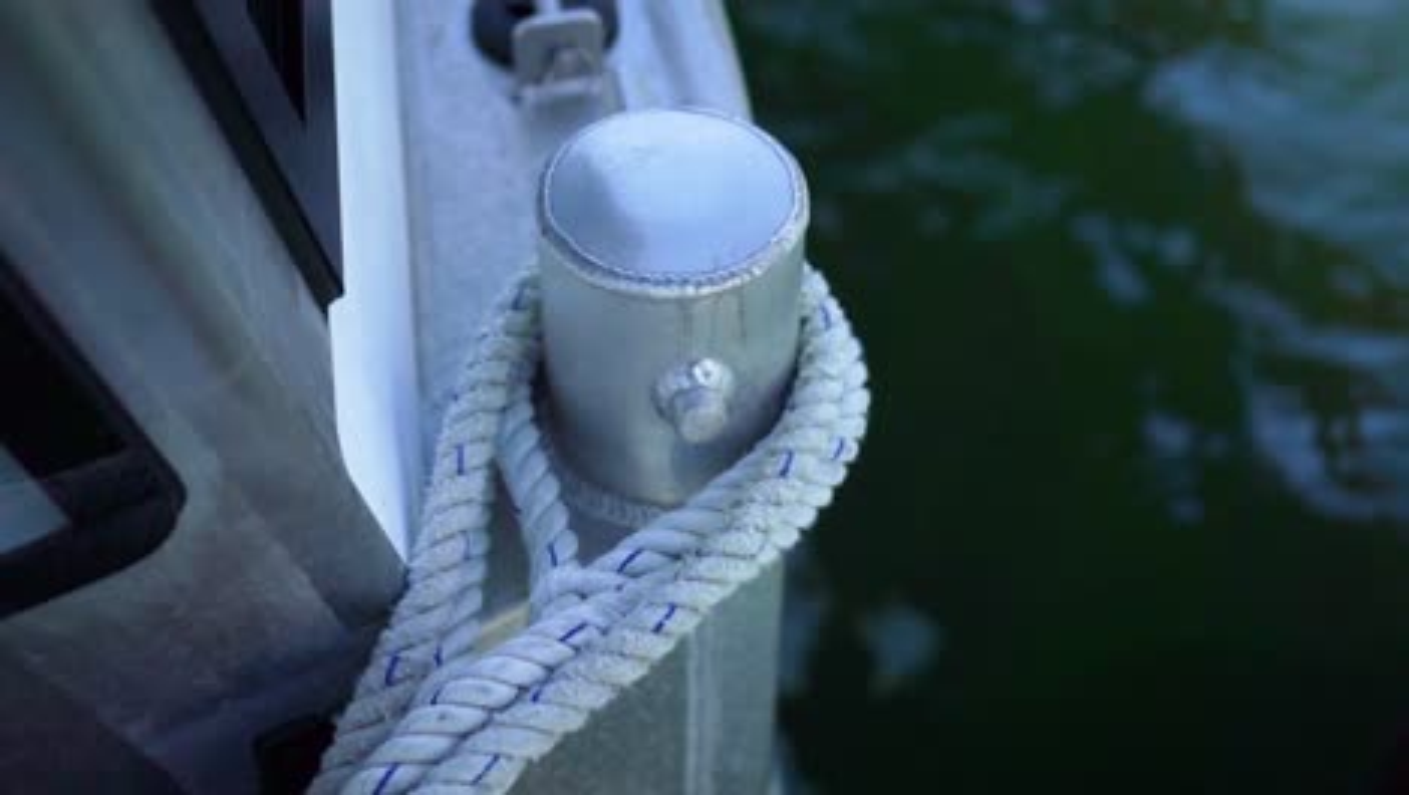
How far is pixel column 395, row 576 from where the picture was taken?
951 mm

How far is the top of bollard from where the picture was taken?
890 mm

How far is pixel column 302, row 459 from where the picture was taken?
842 mm

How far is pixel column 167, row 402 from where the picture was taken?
778 mm

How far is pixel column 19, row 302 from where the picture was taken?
718 mm

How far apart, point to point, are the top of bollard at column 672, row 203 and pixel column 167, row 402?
236 mm

